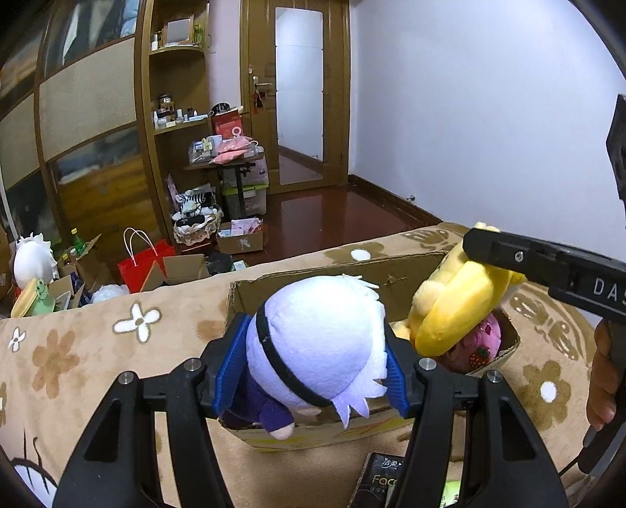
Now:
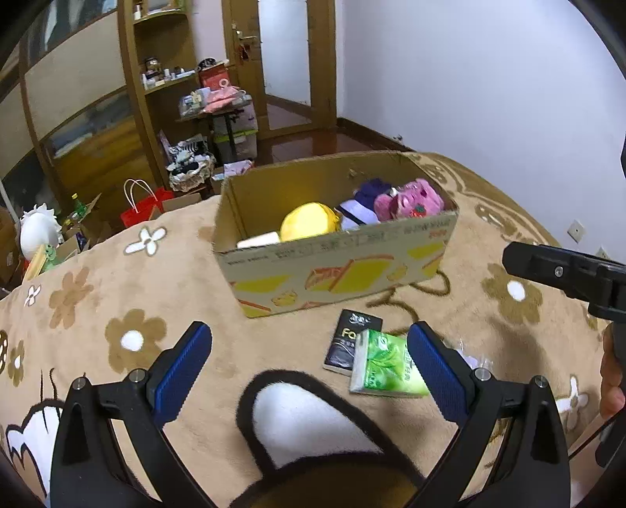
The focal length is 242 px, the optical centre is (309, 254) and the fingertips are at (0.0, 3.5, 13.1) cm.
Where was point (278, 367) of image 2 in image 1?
[295, 505]
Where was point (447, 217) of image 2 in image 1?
[507, 356]
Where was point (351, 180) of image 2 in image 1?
[389, 287]
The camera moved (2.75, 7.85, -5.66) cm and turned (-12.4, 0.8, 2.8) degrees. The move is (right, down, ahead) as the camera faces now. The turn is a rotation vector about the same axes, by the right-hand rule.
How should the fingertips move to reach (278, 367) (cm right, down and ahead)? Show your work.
In image 1: (295, 505)
Lens distortion: too large to triangulate
Estimated depth ≈ 22.5 cm
Right of the camera ≈ -3.2 cm
Down from the camera ≈ 11.4 cm
From the fingertips = (right, down, depth) - fingertips = (-3.2, 11.4, 22.5) - (0.0, 3.5, 13.1) = (-3.2, 7.9, 9.4) cm
Between the fingers? no
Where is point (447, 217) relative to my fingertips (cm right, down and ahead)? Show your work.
In image 1: (507, 356)
Lens distortion: too large to triangulate
Estimated depth ≈ 20.5 cm
Right of the camera ≈ 13.3 cm
Down from the camera ≈ -3.6 cm
From the fingertips = (right, down, depth) - fingertips = (13.3, -3.6, 20.5) - (0.0, 3.5, 13.1) = (13.3, -7.1, 7.4) cm
Between the fingers? no
